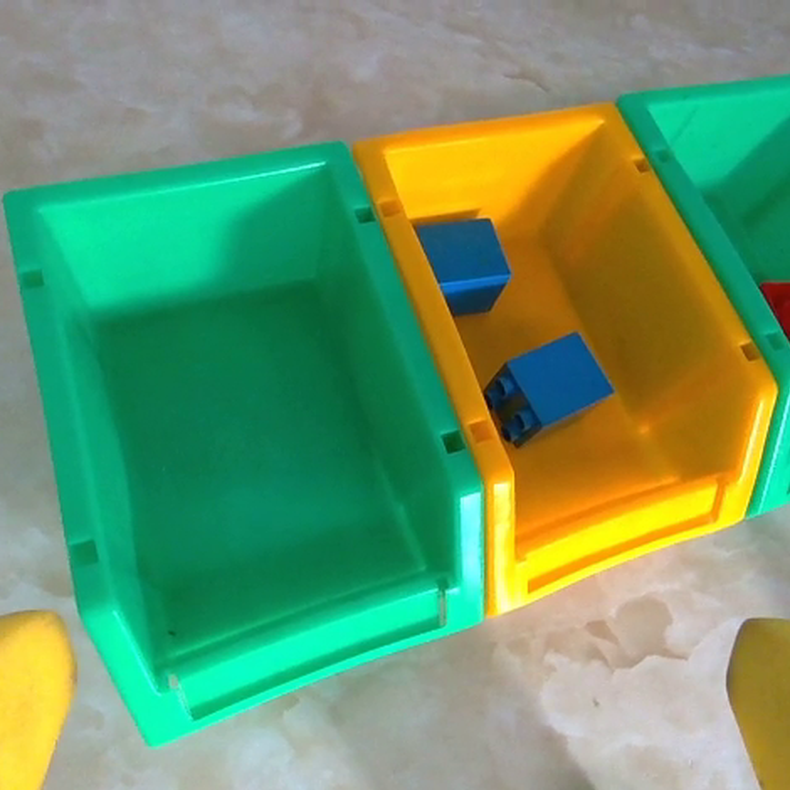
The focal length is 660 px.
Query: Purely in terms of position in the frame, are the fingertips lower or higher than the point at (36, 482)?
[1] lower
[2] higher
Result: [1]
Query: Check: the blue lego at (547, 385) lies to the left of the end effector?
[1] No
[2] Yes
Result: [1]
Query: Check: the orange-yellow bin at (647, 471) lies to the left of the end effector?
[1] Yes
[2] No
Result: [2]
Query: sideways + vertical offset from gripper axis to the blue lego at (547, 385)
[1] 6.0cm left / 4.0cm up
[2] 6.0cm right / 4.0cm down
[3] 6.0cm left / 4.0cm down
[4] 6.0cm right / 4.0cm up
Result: [2]
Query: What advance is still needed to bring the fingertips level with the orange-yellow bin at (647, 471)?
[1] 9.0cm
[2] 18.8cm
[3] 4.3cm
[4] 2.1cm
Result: [2]
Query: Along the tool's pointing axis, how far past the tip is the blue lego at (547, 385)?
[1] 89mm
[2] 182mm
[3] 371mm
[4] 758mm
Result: [2]
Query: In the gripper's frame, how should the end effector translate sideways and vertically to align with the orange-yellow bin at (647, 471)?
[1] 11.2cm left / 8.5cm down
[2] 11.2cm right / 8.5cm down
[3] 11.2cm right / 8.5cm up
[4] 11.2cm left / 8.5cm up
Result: [2]
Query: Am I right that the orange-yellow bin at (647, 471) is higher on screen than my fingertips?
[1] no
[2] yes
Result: [2]
